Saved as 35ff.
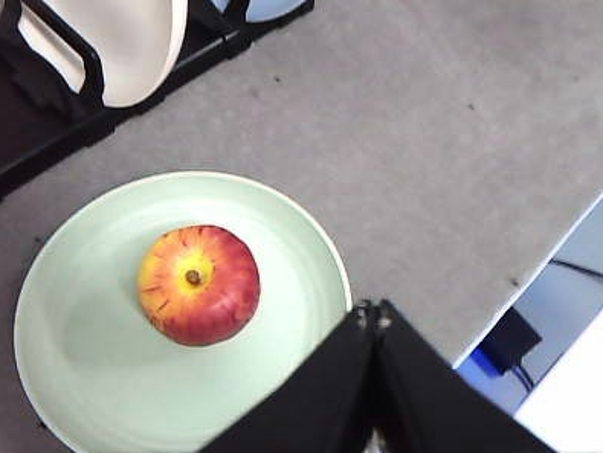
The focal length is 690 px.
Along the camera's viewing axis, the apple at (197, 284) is 0.408 meters out.
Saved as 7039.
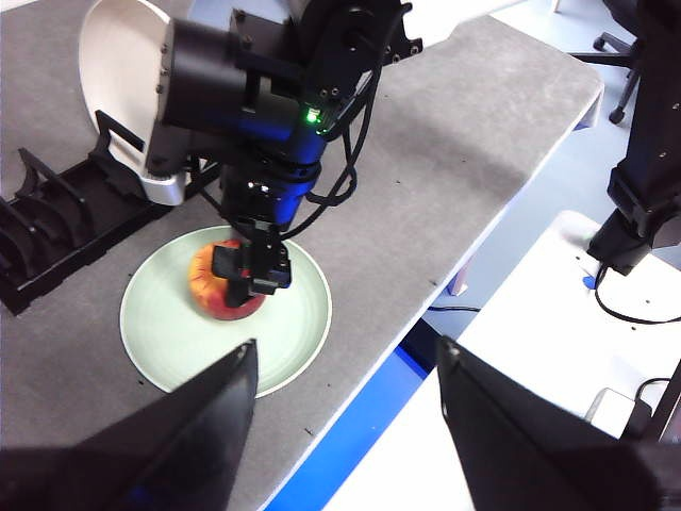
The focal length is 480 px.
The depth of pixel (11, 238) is 0.481 meters.
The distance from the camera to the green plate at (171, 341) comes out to 0.467 meters.
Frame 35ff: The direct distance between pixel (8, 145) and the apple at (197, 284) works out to 0.193 meters.
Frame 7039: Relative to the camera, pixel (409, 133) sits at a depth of 0.705 meters.
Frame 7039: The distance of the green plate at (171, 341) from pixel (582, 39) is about 2.868 meters.
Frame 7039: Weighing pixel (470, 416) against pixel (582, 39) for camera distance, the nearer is pixel (470, 416).
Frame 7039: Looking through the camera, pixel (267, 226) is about 0.394 meters away.
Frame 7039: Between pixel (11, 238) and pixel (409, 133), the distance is 0.505 meters.
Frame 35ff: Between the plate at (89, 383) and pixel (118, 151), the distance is 0.170 meters.
